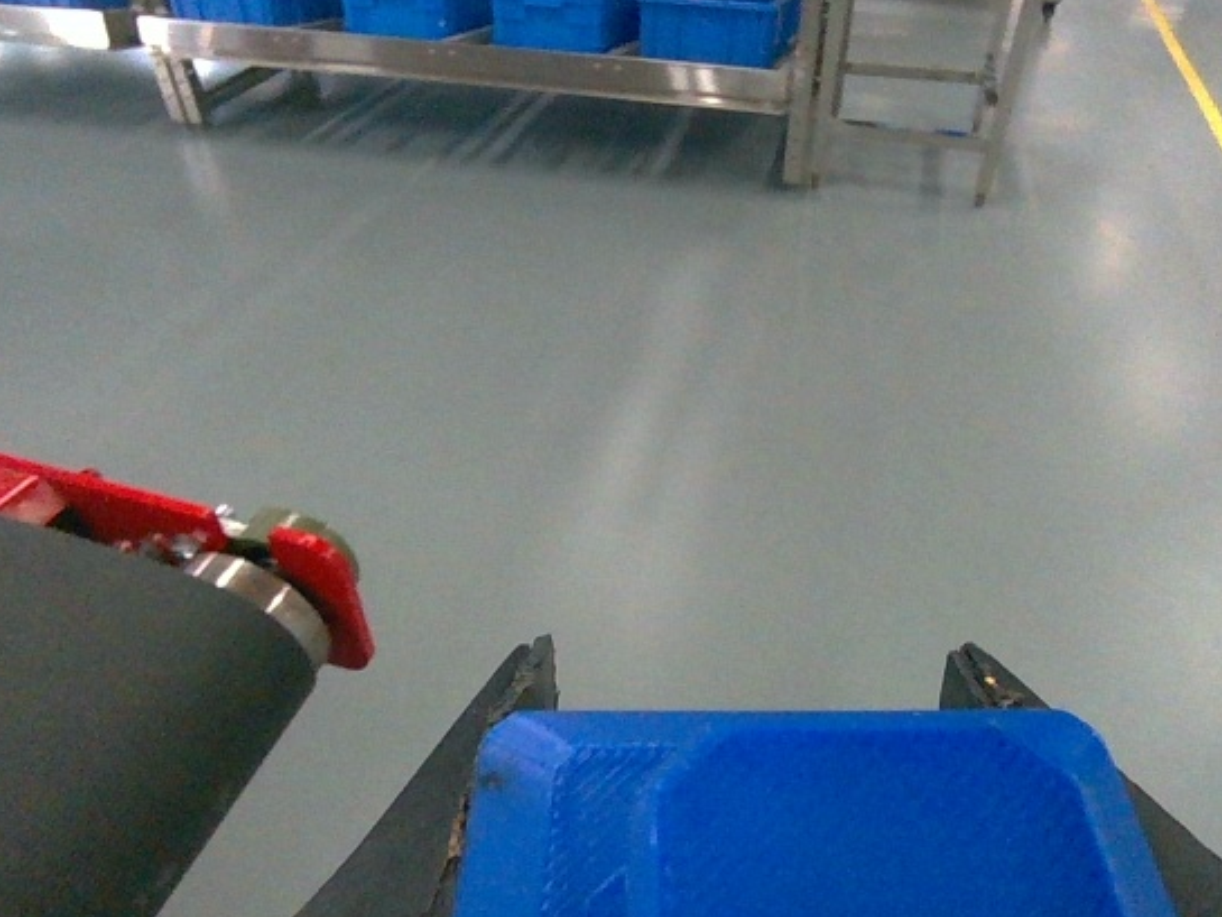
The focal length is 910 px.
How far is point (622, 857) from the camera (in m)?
0.060
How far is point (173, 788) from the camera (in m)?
0.388
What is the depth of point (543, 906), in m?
0.069
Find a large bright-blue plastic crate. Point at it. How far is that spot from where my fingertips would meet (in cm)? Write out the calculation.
Where the fingertips would meet: pixel (751, 689), depth ≈ 10.0 cm
Large bright-blue plastic crate: pixel (662, 855), depth ≈ 6.0 cm
Ahead = object depth − fingertip depth = 6.0 − 10.0 = -4.0 cm
Right of the fingertips ≈ -0.9 cm
Down from the fingertips ≈ 0.2 cm
Straight-line distance = √(ahead² + right² + down²) = √((-4.0)² + (-0.9)² + 0.2²) = 4.1 cm
